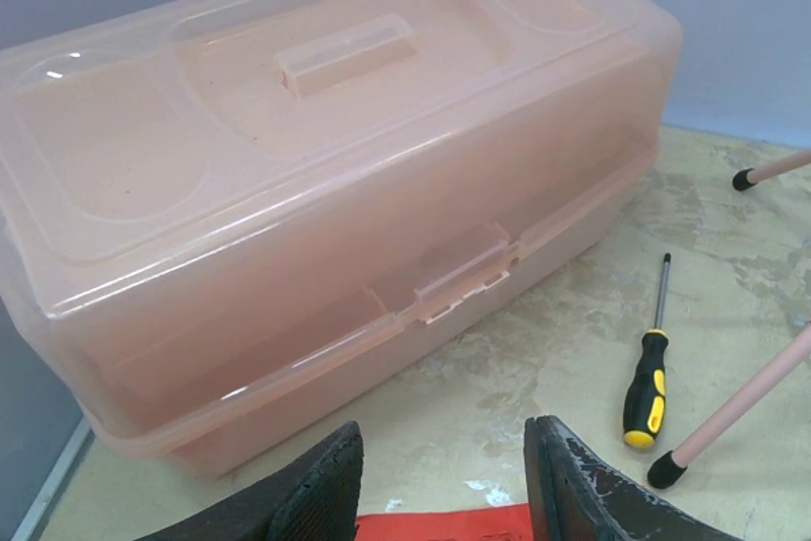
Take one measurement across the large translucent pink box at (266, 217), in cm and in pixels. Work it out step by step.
True size ≈ 39.3 cm
Endpoints: (0, 293), (662, 106)
Size in pixels = √((662 − 0)² + (293 − 106)²) = 688 px
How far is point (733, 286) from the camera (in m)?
0.530
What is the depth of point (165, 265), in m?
0.244
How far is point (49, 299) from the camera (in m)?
0.228
